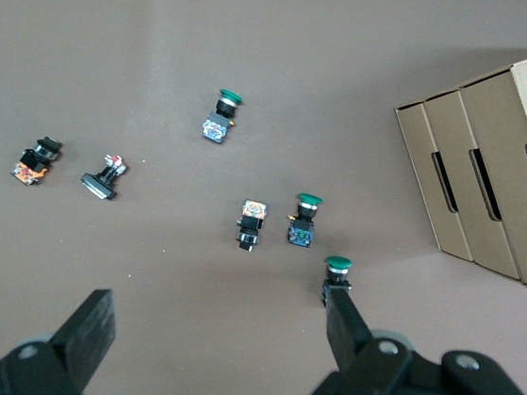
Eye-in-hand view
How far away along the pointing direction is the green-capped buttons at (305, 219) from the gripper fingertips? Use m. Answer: Roughly 0.395 m
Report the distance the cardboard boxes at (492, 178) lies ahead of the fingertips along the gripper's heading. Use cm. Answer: Roughly 24.6 cm
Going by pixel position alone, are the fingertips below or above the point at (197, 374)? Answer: Above
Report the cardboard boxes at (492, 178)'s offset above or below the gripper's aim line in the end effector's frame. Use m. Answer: Up: 0.022 m
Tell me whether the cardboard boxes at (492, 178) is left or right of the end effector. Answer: Right
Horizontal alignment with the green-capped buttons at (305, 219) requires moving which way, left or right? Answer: Right
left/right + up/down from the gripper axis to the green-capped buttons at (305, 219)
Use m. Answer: Right: 0.109 m / down: 0.062 m
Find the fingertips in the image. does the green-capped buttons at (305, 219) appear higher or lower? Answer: Higher
